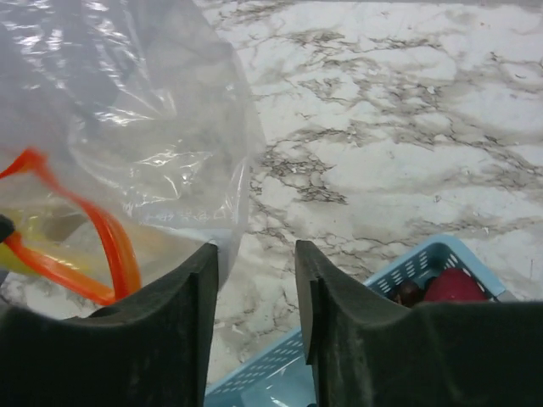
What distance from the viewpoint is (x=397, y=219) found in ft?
1.269

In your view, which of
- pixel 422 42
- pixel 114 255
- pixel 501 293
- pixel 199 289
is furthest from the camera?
pixel 422 42

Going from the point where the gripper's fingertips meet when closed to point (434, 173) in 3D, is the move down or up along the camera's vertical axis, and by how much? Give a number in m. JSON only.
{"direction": "up", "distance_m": 0.055}

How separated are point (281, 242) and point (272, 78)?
276 mm

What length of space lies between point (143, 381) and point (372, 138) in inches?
16.60

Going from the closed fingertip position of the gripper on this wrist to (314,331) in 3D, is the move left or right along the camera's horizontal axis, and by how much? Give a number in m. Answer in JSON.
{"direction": "right", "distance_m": 0.018}

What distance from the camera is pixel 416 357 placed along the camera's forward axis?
0.124ft

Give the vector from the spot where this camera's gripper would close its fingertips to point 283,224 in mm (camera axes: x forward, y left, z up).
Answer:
(292, -21, -7)

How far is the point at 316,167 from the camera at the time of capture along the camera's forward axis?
0.452 m

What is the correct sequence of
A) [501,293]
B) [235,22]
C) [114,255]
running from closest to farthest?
[114,255] < [501,293] < [235,22]

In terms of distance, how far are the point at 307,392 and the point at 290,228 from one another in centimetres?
18.8

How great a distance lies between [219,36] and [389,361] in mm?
688

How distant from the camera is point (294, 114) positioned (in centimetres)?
49.7

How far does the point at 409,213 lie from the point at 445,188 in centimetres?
4.9

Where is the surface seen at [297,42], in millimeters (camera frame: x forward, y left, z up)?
(549, -40, 268)

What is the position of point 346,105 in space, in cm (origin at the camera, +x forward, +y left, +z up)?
(46.9, -10.3, 14.0)

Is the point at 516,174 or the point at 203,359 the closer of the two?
the point at 203,359

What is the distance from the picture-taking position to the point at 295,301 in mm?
399

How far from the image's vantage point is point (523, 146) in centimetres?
36.2

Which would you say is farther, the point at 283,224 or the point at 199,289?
the point at 283,224

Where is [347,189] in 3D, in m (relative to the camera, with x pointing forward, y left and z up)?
(0.423, -0.094, 0.020)

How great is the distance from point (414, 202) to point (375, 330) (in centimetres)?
37.5

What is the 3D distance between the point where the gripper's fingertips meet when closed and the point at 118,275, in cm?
6.6

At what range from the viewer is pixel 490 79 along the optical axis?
403mm

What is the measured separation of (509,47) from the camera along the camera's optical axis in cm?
40.8

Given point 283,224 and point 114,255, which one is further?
point 283,224

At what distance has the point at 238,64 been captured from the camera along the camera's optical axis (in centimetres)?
58.1
